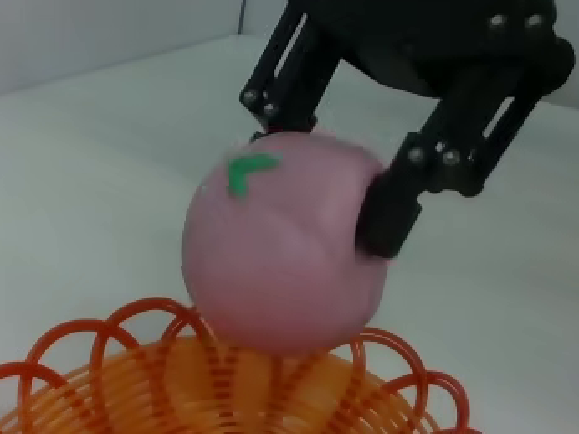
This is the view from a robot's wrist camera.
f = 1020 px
i need the depth for the peach at (x=278, y=242)
Answer in centimetres.
Answer: approximately 24 centimetres
Need to know the nearer one: the surface at (x=546, y=198) or the surface at (x=487, y=82).
Answer: the surface at (x=487, y=82)
nearer the camera? the surface at (x=543, y=386) or the surface at (x=174, y=225)
Answer: the surface at (x=543, y=386)
how far is it the surface at (x=487, y=82) to the peach at (x=278, y=242)
Answer in centimetres.
Answer: approximately 6 centimetres
I'd like to know how much farther the surface at (x=360, y=367) is than the surface at (x=432, y=36) from where the camera is. Answer in centimetres.
Answer: approximately 5 centimetres
Would you say the surface at (x=174, y=186) sits under 80 centimetres away from the camera?
Answer: yes
